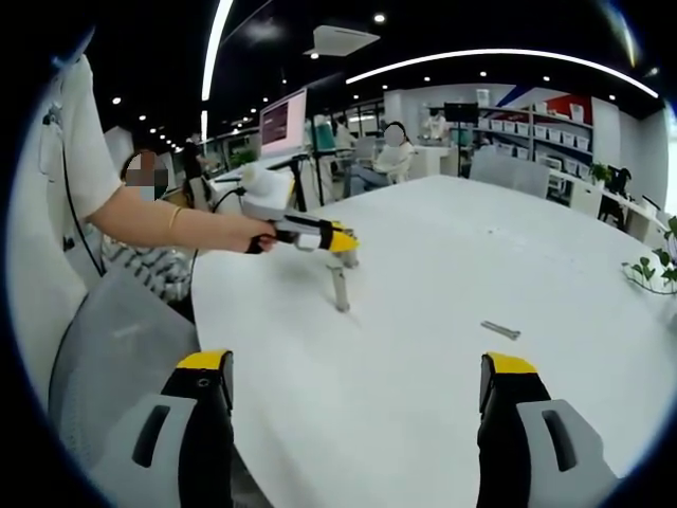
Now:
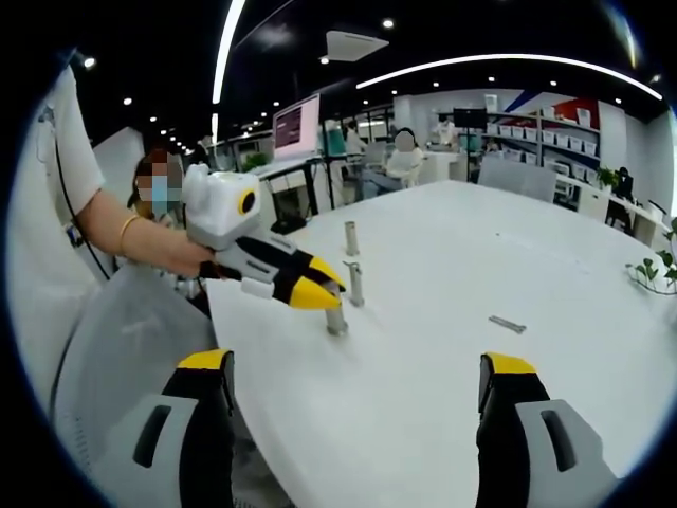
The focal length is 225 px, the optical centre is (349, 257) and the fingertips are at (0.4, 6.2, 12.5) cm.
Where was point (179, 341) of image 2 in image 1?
[166, 346]
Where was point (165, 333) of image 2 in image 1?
[154, 338]
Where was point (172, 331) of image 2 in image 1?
[160, 336]
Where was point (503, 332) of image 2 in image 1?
[496, 336]
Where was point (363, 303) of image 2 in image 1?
[348, 308]
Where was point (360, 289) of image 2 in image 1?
[344, 294]
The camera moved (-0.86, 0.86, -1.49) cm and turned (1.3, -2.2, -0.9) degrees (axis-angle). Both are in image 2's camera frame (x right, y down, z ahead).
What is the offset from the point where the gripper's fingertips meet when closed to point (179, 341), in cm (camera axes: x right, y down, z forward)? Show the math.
In image 1: (166, 346)
Lens distortion: too large to triangulate
Estimated depth: about 21.8 cm
Right of the camera: about -22.5 cm
Down from the camera: about 11.0 cm
Offset = (right, down, depth) - fingertips = (-22.5, 11.0, 21.8) - (0.4, 6.2, 12.5) = (-22.9, 4.8, 9.3) cm
Would closing now pinch that exact spot? no
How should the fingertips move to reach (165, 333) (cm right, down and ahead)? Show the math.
In image 1: (154, 338)
Lens distortion: too large to triangulate
Estimated depth: about 20.3 cm
Right of the camera: about -23.6 cm
Down from the camera: about 9.7 cm
Offset = (right, down, depth) - fingertips = (-23.6, 9.7, 20.3) - (0.4, 6.2, 12.5) = (-24.0, 3.5, 7.8) cm
Would closing now pinch that exact spot? no
